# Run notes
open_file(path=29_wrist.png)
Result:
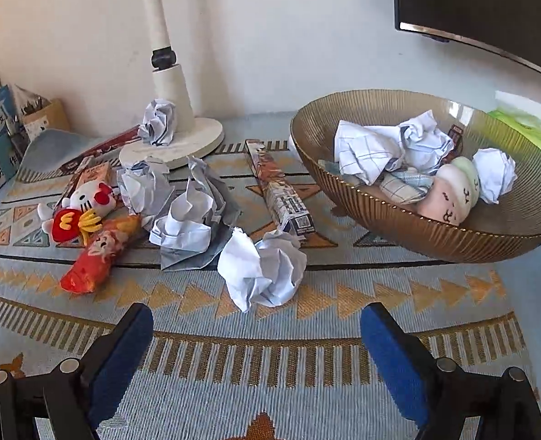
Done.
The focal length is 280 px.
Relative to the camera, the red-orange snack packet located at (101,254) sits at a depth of 7.5 in.
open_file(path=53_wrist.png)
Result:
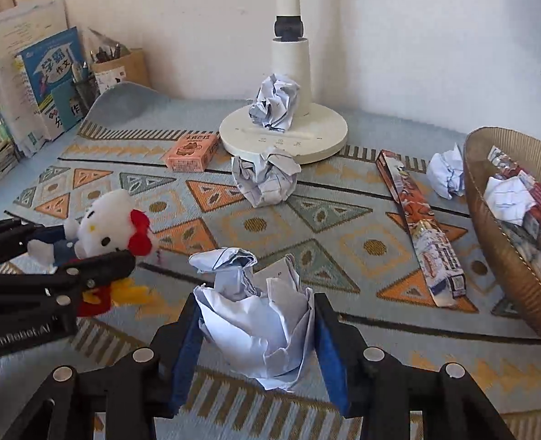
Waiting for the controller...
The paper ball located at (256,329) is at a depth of 3.9 in.
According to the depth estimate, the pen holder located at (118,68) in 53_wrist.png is 14.1 in from the camera.
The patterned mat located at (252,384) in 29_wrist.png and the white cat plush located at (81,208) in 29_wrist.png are 9.3 in apart.
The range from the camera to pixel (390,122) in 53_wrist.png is 14.2 in.
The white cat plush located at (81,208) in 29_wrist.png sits 9.5 in from the camera.
